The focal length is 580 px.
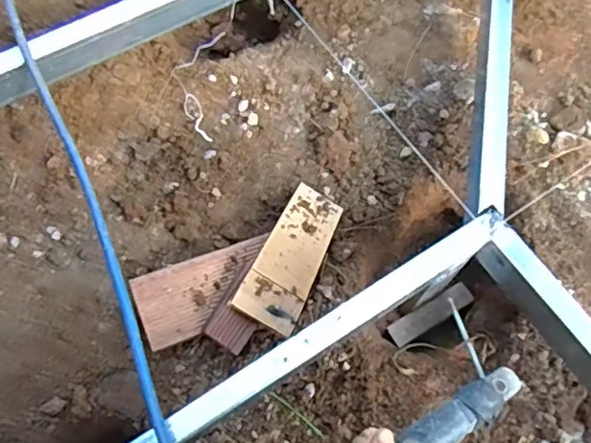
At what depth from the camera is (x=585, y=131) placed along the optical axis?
79.5 cm

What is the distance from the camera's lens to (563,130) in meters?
0.791

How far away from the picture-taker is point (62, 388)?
0.631 meters

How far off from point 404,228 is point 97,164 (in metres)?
0.416

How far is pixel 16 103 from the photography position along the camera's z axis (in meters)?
0.739

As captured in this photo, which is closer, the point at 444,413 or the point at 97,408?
the point at 444,413

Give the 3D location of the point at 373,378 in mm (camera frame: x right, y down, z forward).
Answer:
(90, 180, 659)

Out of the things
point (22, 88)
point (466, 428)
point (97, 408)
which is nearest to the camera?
point (466, 428)

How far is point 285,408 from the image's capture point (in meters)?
0.651

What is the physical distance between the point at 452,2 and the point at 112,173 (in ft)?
1.865

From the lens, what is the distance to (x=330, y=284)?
0.706 meters

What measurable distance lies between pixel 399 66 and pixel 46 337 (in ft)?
1.916

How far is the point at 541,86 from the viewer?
0.833 m

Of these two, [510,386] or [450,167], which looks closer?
[510,386]

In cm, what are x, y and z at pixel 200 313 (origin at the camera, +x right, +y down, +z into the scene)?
(-10.8, 10.5, 66.0)

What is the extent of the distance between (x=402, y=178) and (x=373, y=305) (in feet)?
0.759

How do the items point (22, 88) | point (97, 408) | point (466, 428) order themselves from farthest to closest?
point (22, 88) > point (97, 408) > point (466, 428)

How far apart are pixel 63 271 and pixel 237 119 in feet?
0.966

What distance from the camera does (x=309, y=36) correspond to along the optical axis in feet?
2.759

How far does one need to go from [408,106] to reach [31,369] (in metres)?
0.579

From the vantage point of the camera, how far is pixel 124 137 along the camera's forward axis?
2.458 feet

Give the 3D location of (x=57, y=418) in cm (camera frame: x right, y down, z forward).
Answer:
(-25.8, 21.3, 62.3)
